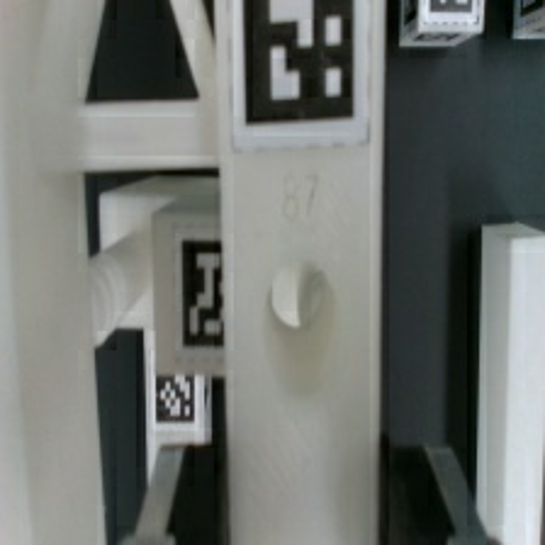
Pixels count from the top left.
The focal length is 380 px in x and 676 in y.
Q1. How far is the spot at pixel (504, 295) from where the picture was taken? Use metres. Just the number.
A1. 0.199

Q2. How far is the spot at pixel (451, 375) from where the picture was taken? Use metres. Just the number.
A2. 0.228

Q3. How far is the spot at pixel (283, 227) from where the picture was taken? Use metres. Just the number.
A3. 0.071

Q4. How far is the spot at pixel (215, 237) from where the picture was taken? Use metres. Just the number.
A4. 0.126

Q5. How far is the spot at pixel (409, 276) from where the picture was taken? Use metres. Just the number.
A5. 0.223

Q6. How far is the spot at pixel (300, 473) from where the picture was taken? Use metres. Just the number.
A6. 0.076

